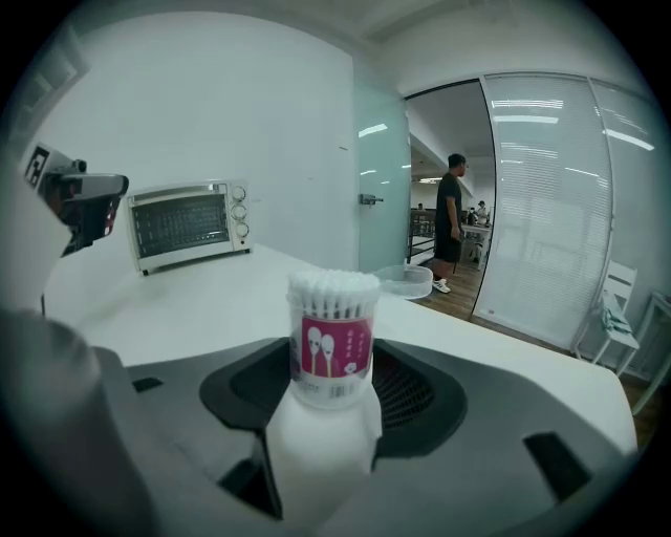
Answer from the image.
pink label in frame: yes
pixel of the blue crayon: no blue crayon in this image
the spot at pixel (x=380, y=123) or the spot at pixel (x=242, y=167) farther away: the spot at pixel (x=380, y=123)
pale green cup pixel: pale green cup not visible
